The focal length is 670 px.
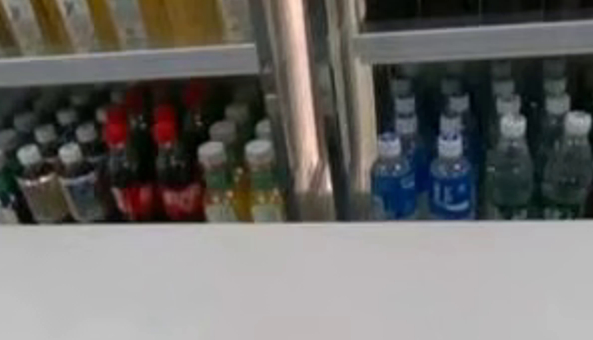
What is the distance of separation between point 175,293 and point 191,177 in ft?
2.257

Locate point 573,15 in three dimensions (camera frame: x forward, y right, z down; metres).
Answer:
(0.771, 0.325, -0.181)

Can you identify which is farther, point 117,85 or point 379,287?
point 117,85

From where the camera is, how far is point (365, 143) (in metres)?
0.927

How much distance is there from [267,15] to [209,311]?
49.3 cm

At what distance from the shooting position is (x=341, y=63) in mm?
842

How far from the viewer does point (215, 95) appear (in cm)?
110.1

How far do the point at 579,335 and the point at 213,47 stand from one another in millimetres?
694

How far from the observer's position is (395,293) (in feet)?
0.935

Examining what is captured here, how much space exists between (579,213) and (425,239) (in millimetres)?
653

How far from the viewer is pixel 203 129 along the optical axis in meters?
1.029

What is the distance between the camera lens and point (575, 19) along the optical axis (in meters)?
0.766

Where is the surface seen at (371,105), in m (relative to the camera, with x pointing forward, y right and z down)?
(0.906, 0.103, -0.086)

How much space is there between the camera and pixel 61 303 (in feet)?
1.035

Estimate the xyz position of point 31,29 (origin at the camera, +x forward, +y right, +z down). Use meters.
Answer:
(0.939, -0.348, -0.183)

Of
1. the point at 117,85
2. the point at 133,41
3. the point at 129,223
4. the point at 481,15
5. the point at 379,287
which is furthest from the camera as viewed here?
the point at 117,85

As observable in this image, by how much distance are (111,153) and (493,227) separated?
2.553ft

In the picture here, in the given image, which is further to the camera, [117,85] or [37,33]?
[117,85]

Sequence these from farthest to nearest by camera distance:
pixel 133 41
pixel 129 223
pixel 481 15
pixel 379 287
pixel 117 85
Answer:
pixel 117 85, pixel 129 223, pixel 133 41, pixel 481 15, pixel 379 287

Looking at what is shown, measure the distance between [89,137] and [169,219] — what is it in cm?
18.2

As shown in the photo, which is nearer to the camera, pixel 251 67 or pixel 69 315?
pixel 69 315

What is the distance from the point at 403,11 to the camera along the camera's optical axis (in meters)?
0.832

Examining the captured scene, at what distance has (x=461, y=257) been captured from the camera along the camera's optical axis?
29.9 centimetres
